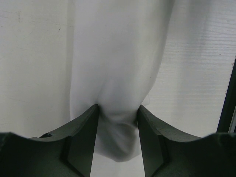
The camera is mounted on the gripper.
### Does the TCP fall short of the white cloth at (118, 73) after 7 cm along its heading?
no

